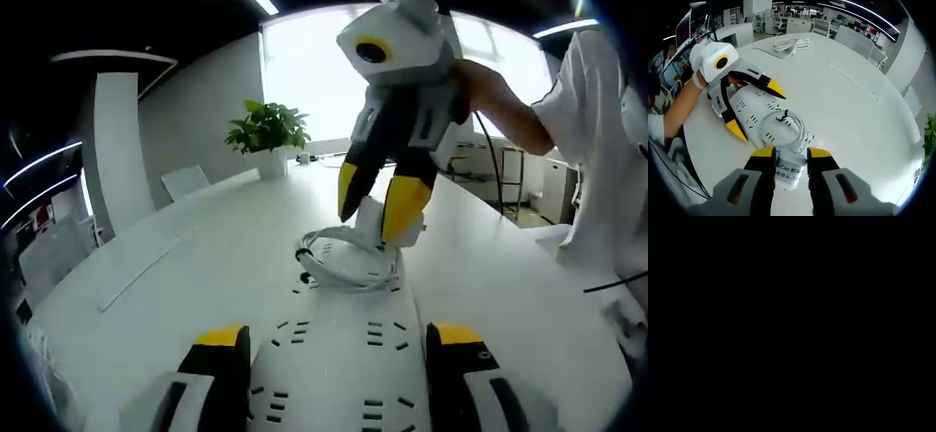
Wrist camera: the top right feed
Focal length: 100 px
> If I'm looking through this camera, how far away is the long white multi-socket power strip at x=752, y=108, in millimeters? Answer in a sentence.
The camera is 176 mm from the long white multi-socket power strip at x=752, y=108.
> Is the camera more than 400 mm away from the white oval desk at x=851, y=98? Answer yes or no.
no
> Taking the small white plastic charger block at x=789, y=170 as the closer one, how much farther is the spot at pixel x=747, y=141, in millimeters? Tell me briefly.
Around 60 mm deeper.
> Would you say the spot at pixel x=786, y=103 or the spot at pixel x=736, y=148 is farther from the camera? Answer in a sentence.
The spot at pixel x=786, y=103 is the farther one.
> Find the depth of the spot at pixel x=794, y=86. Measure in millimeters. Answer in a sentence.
Its depth is about 256 mm.
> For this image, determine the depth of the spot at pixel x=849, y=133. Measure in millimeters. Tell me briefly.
Roughly 192 mm.
